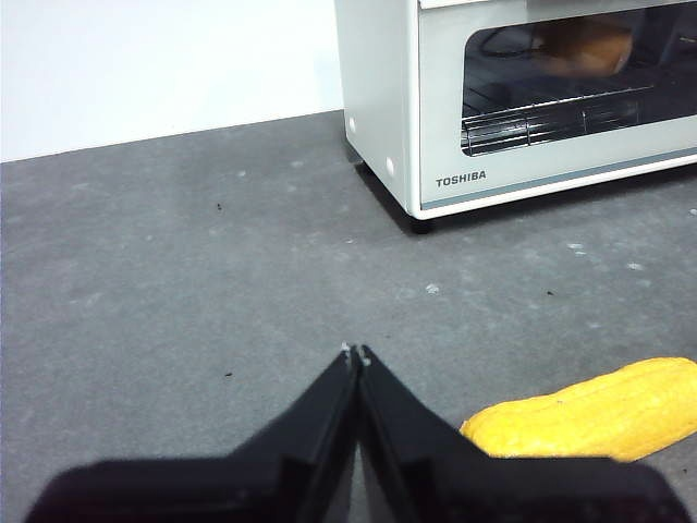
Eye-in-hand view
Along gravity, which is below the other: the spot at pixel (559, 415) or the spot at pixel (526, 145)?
The spot at pixel (559, 415).
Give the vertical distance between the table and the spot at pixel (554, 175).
Around 4.0 cm.
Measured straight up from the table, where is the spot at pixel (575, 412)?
Around 4.7 cm.
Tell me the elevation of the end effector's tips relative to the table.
Around 12.4 cm.
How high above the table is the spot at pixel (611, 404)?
Around 4.5 cm.
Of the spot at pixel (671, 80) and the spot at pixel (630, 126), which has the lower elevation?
The spot at pixel (630, 126).
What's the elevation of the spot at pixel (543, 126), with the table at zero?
Around 8.3 cm.
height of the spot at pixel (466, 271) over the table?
Around 0.0 cm.
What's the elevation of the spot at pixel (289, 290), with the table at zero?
Around 0.0 cm.
